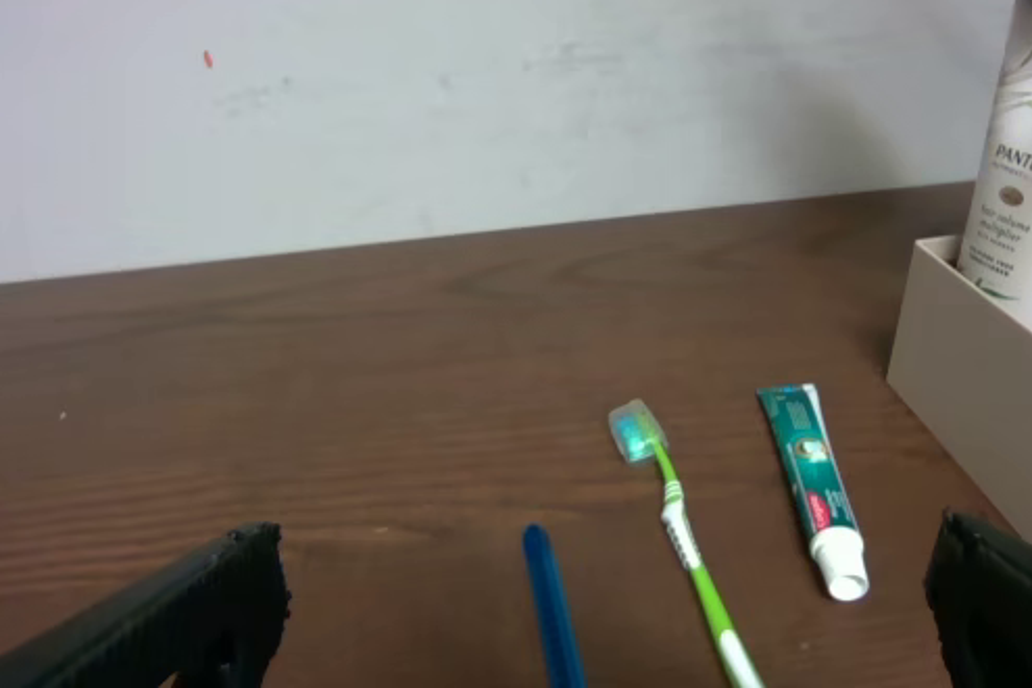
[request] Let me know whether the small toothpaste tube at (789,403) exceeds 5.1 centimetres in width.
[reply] No
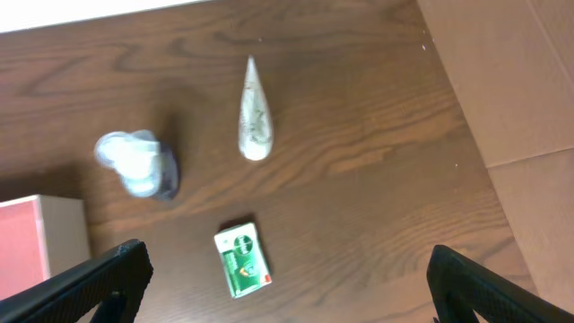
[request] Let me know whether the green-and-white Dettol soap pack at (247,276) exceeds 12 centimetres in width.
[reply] No
